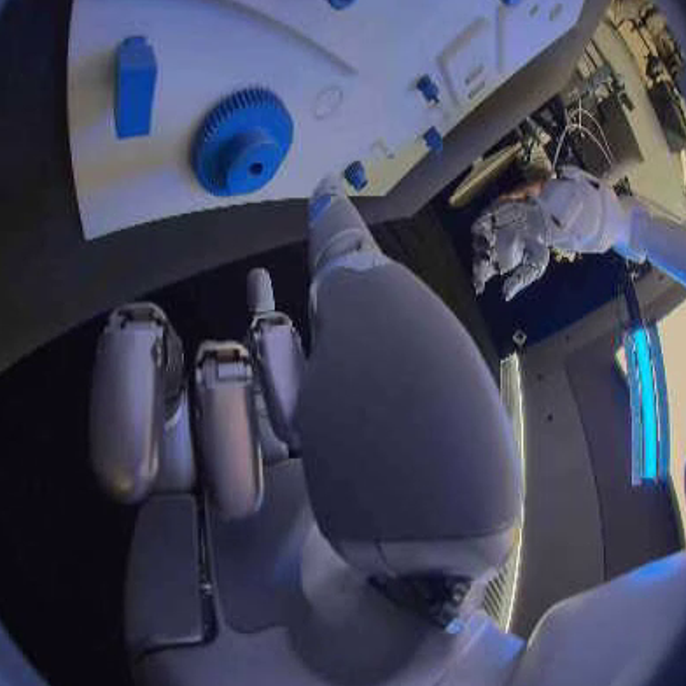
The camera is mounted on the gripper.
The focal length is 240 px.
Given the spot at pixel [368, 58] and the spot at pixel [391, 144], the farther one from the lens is the spot at pixel [391, 144].
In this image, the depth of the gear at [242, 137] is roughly 0.094 meters.
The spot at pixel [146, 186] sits 0.090 meters from the camera.
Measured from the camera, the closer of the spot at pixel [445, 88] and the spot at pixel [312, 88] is the spot at pixel [312, 88].
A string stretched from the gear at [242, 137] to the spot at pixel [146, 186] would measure 0.061 meters.
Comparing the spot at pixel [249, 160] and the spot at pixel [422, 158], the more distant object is the spot at pixel [422, 158].
